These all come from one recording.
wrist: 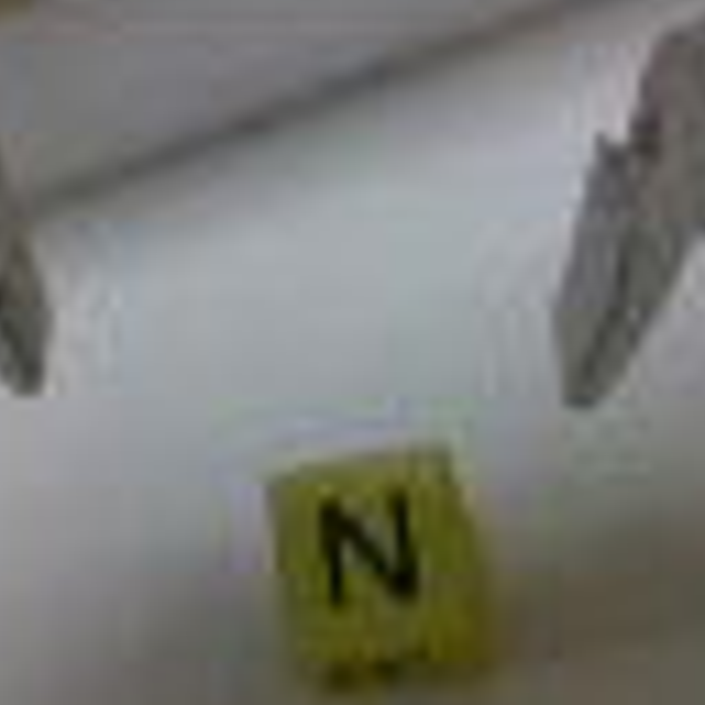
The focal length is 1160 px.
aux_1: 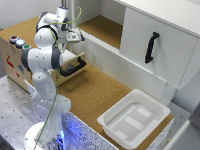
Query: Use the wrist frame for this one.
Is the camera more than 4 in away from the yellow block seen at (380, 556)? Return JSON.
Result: {"estimate": true}
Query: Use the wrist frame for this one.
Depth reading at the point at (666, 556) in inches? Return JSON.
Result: {"estimate_in": 8.8}
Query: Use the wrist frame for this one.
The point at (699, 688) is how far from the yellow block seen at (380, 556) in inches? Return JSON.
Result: {"estimate_in": 2.5}
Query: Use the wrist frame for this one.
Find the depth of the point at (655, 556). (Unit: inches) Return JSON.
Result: {"estimate_in": 8.8}
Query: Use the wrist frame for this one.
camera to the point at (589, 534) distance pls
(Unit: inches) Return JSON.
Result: {"estimate_in": 9.0}
